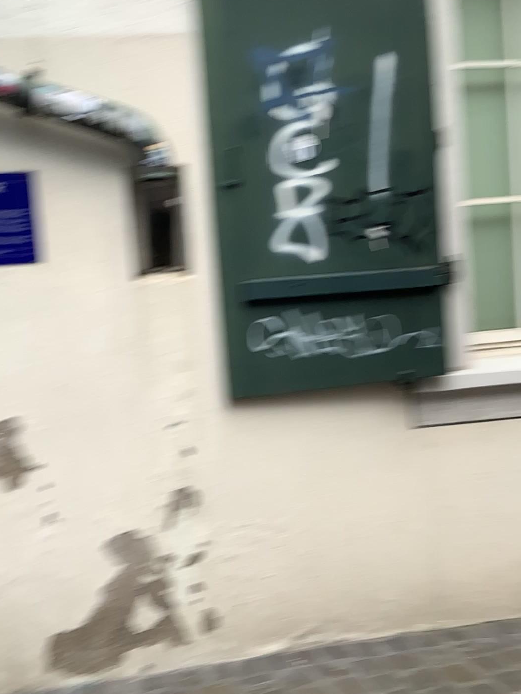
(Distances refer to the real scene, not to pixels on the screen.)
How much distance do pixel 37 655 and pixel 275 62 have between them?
78.6 inches

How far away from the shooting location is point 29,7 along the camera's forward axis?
236 cm

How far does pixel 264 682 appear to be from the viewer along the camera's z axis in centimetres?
247

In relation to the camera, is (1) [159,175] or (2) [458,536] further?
(2) [458,536]

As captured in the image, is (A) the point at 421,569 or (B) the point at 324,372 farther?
(A) the point at 421,569

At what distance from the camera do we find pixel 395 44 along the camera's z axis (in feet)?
8.27

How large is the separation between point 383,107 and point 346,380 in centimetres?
88

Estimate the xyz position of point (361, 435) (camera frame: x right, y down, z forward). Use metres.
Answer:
(0.34, 0.30, 2.68)

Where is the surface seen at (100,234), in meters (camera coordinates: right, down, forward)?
(-0.50, -0.35, 2.45)

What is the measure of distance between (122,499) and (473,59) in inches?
80.7

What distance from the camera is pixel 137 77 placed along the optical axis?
2.44 metres

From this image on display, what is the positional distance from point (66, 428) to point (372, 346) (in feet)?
3.30

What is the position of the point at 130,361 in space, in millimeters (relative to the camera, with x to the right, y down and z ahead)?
(-410, 45, 2503)

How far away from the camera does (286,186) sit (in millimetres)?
2506

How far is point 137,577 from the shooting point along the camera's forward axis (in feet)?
8.35

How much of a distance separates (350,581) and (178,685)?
0.66m

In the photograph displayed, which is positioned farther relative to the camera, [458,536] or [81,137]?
[458,536]

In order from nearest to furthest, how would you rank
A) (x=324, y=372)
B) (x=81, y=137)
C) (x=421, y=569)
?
(x=81, y=137) → (x=324, y=372) → (x=421, y=569)

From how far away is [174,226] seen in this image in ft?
8.18

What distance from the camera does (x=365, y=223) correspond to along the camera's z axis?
8.36ft

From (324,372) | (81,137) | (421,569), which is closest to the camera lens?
(81,137)

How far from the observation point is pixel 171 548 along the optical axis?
2564mm

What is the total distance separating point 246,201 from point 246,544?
1.11 metres
